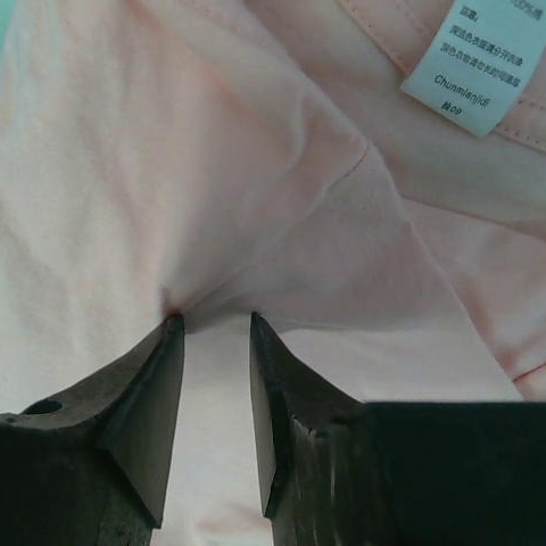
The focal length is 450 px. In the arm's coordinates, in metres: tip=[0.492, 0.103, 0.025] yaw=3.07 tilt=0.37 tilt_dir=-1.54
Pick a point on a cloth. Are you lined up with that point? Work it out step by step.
Cloth: at (216, 321)
Where the gripper would land: (215, 321)
Offset right in the image ≈ 0.000 m
Offset up in the image ≈ 0.000 m
Image right, in the arm's axes = (cos(yaw), sin(yaw)) = (cos(3.07), sin(3.07)) = (-0.997, 0.072)
Image up, in the arm's axes = (-sin(yaw), cos(yaw)) = (-0.072, -0.997)
Move = offset right * image right + offset up * image up = 0.000 * (-0.997, 0.072) + 0.000 * (-0.072, -0.997) = (0.000, 0.000) m
Goal = tip + move = (0.492, 0.103) + (0.000, 0.000) = (0.492, 0.103) m
Distance to move = sqrt(0.000^2 + 0.000^2) = 0.000 m
Lined up (within 0.02 m)? 0.000 < 0.02, so yes
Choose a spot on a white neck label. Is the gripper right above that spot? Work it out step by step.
White neck label: at (482, 57)
Where the gripper would land: (215, 321)
Offset right in the image ≈ 0.070 m
Offset up in the image ≈ 0.081 m
Image right, in the arm's axes = (cos(yaw), sin(yaw)) = (cos(3.07), sin(3.07)) = (-0.997, 0.072)
Image up, in the arm's axes = (-sin(yaw), cos(yaw)) = (-0.072, -0.997)
Move = offset right * image right + offset up * image up = 0.070 * (-0.997, 0.072) + 0.081 * (-0.072, -0.997) = (-0.076, -0.076) m
Goal = tip + move = (0.492, 0.103) + (-0.076, -0.076) = (0.416, 0.027) m
Distance to move = sqrt((-0.076)^2 + (-0.076)^2) = 0.107 m
Lined up (within 0.02 m)? 0.107 >= 0.02, so no
